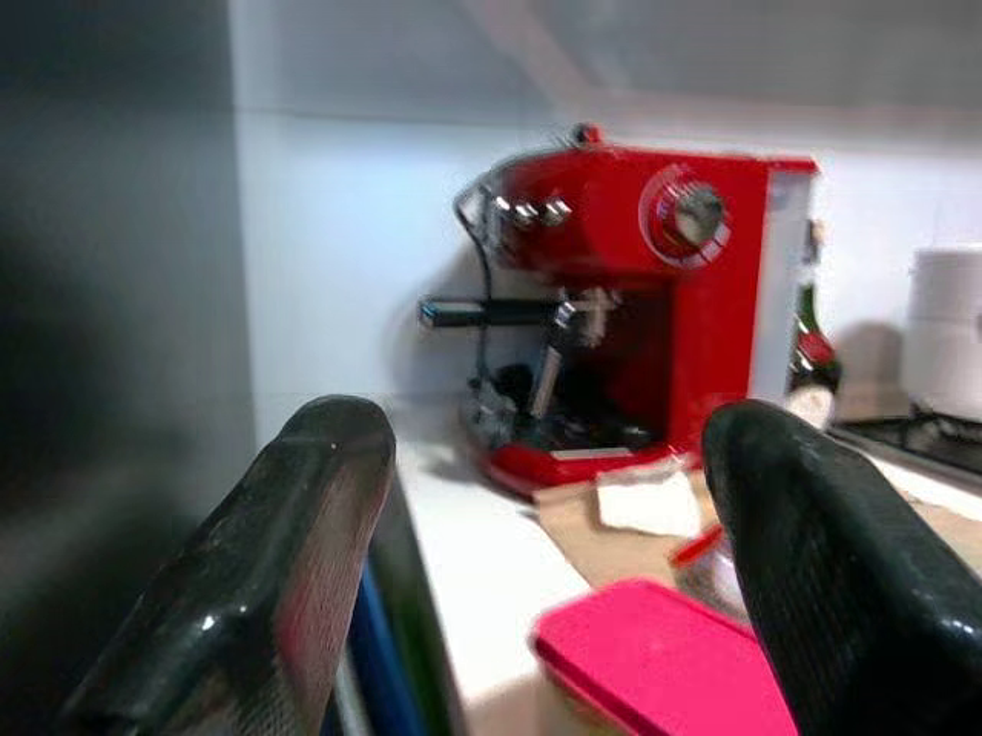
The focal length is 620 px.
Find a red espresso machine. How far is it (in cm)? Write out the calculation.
Pixel: (666, 252)
Opposite edges: (584, 478), (630, 147)
Apparent size = √((630 − 584)² + (478 − 147)²) = 334 px
Real size ≈ 24.8 cm
Distance = focal length × real size / apparent size = 620 × 24.8 / 334 = 46.0 cm
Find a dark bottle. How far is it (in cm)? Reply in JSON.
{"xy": [817, 368], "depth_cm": 65.1}
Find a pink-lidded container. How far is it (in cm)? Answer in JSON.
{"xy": [649, 660], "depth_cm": 19.4}
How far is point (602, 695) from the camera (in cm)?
18.1
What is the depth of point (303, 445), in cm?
7.7
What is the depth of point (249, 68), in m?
0.575
